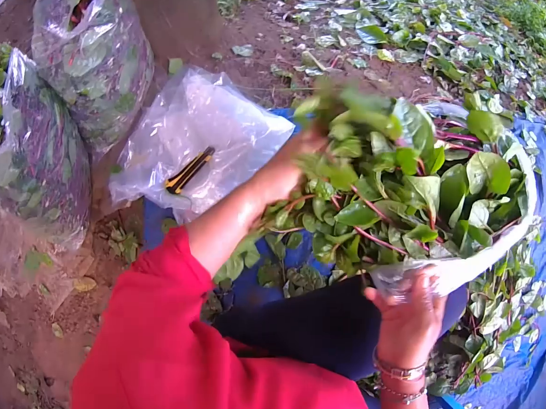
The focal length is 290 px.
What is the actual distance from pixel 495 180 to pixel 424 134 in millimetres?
126

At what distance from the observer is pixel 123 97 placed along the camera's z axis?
572mm

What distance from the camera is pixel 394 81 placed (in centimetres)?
83.8

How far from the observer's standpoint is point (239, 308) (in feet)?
2.348

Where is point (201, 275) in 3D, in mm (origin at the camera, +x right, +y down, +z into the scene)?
(-81, 81, 317)

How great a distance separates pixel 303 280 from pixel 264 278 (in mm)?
101

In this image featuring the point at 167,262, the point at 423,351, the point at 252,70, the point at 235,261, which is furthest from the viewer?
the point at 252,70

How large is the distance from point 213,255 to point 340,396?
214 millimetres

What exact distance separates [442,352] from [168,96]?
108.2 cm

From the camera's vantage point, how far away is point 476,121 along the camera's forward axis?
11.83 inches

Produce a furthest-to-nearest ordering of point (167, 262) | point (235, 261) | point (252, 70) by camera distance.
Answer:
point (252, 70), point (235, 261), point (167, 262)

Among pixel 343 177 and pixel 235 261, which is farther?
pixel 235 261

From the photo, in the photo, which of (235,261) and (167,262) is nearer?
(167,262)

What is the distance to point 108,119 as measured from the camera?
2.027 ft

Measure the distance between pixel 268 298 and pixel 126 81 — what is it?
61.3cm

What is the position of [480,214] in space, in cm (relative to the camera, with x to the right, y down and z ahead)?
(27.8, 1.8, 32.2)

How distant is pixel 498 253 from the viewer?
279mm

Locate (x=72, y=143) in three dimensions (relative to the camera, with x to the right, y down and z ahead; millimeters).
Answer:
(-484, -135, 565)

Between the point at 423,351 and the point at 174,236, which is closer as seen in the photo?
the point at 423,351

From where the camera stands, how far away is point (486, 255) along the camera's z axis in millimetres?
278

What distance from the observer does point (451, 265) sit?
0.910 feet

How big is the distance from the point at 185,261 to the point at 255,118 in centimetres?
40.4

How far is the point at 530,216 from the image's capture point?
313 millimetres
